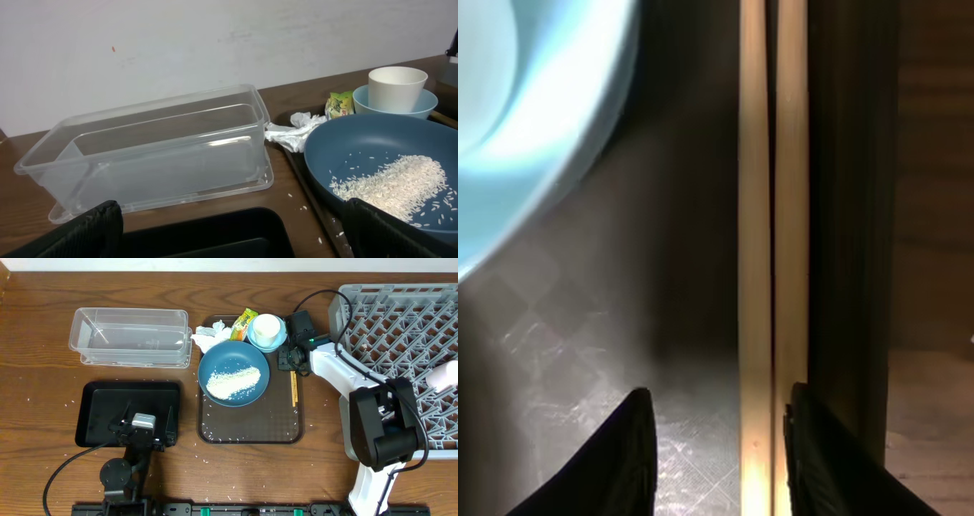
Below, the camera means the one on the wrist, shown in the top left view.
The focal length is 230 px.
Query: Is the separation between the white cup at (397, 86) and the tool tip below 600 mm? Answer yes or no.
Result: Yes
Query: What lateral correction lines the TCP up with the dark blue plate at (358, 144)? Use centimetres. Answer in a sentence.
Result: Laterally, the dark blue plate at (358, 144) lies away from the gripper tips by 19.2 cm right.
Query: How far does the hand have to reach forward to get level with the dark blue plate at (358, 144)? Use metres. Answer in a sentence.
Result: Depth-wise, along the approach, the dark blue plate at (358, 144) lies in front of the fingers by 0.232 m.
